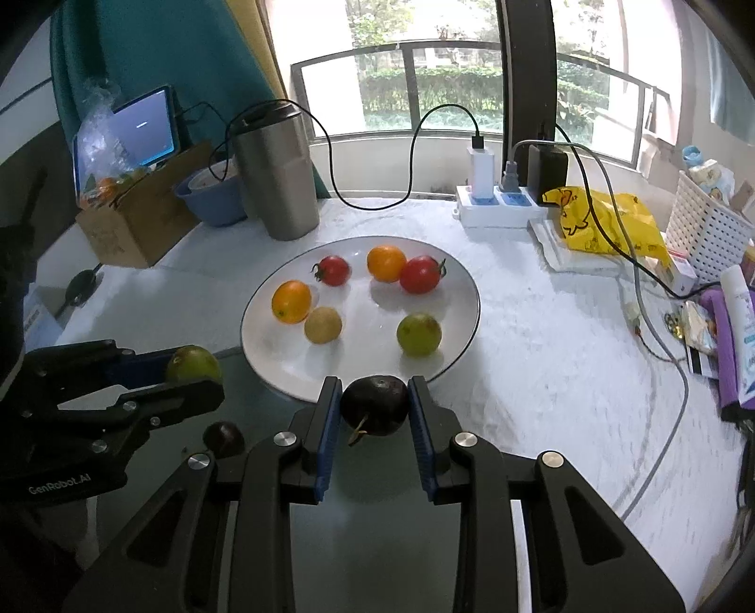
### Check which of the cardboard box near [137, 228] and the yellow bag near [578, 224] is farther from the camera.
the cardboard box

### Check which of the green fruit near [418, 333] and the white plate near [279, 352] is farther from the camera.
the white plate

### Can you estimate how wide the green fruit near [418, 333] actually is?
2.9 cm

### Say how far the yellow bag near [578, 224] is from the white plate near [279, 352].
29.0 cm

